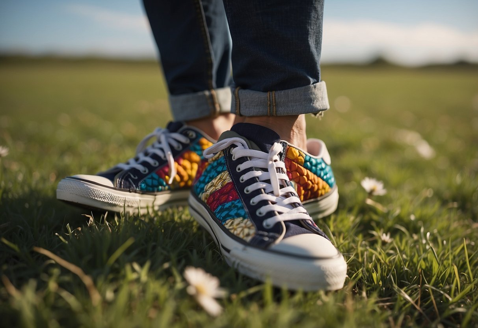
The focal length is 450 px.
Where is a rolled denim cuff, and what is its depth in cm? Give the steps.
Position in the image: (281, 101)
Edge pixels: (231, 105), (328, 98)
Size in the image = √((328 − 231)² + (105 − 98)²) = 97 px
True size ≈ 13.2 cm
Distance = focal length × true size ÷ size in the image = 450 × 13.2 ÷ 97 = 61.2 cm
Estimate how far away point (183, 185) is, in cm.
73.8
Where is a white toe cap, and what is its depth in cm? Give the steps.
Position in the image: (307, 246)
Edge pixels: (271, 246), (336, 248)
Size in the image = √((336 − 271)² + (248 − 246)²) = 65 px
True size ≈ 7.5 cm
Distance = focal length × true size ÷ size in the image = 450 × 7.5 ÷ 65 = 51.9 cm
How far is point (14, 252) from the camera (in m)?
0.527
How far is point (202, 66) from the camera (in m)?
0.750
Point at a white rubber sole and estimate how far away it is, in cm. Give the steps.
Position in the image: (273, 260)
Edge pixels: (190, 211), (341, 286)
Size in the image = √((341 − 190)² + (286 − 211)²) = 169 px
True size ≈ 18.9 cm
Distance = focal length × true size ÷ size in the image = 450 × 18.9 ÷ 169 = 50.3 cm
